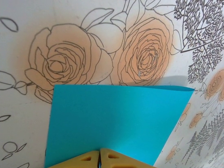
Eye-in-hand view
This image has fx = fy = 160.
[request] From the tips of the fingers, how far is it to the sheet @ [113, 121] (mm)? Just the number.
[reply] 25
